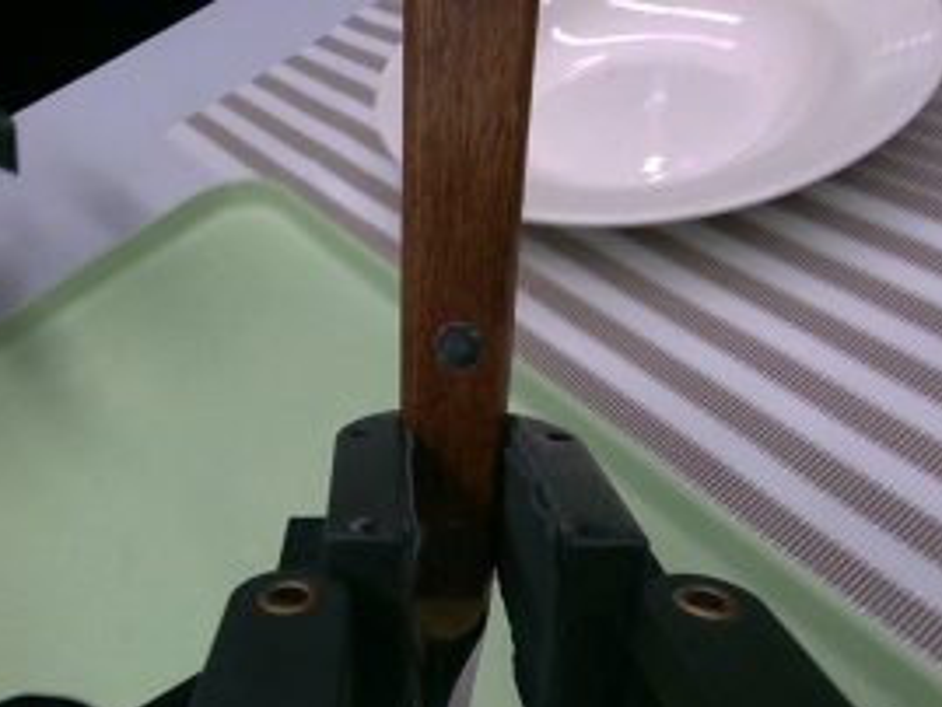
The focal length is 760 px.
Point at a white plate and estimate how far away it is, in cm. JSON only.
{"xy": [709, 99], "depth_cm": 31.7}
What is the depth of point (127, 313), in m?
0.335
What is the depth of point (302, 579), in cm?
6.9
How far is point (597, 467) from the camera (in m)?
0.084
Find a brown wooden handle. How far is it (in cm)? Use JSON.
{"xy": [467, 36], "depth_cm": 7.5}
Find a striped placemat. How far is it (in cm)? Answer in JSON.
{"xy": [845, 341], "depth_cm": 23.9}
